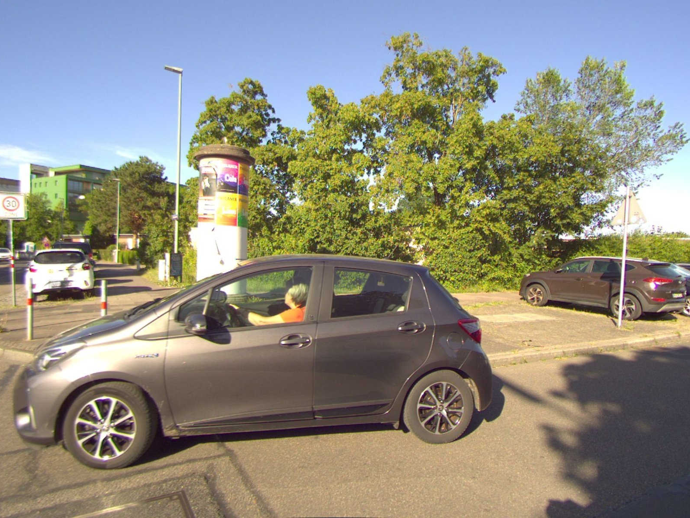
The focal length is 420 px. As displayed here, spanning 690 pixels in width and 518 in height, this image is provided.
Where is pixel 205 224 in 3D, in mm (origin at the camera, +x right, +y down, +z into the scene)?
(-3728, -886, 11313)

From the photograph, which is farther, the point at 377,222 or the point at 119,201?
the point at 119,201

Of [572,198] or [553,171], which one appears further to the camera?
[553,171]

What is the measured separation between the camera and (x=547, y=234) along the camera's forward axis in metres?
18.5

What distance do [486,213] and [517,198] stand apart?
2632mm

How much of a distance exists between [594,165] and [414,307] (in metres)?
16.4

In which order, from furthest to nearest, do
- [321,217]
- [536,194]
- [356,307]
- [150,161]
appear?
[150,161]
[536,194]
[321,217]
[356,307]

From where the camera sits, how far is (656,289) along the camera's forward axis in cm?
1097

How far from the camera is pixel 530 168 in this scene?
1962 centimetres

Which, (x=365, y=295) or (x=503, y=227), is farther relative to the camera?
(x=503, y=227)

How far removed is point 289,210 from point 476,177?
901cm

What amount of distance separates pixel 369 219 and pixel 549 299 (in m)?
7.02

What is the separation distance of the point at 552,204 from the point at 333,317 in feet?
54.6

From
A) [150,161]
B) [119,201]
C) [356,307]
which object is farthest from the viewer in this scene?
[150,161]

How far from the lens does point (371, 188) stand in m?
18.0

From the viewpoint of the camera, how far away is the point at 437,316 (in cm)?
348

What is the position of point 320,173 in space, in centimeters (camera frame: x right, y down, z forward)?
(-106, -348, 1796)

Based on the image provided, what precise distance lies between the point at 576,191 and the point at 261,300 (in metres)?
19.4

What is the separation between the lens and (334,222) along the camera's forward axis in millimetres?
16769

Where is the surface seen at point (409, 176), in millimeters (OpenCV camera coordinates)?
(2443, -3053, 16429)

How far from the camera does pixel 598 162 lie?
16946 millimetres

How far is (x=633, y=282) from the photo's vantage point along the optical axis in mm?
11405

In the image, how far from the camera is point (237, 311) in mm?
3013
